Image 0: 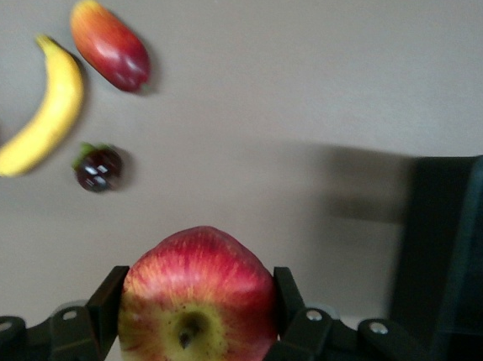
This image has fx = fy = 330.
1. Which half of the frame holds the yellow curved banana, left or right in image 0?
Left.
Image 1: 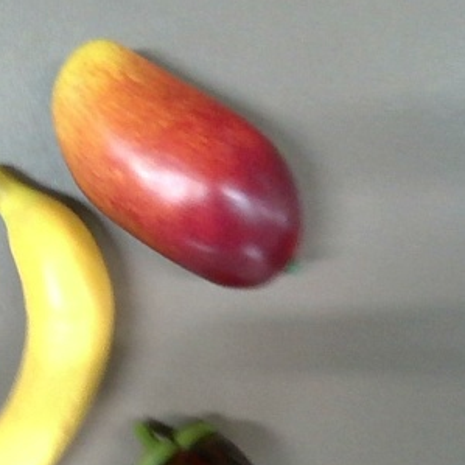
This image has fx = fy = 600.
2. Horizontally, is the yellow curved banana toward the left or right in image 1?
Left.
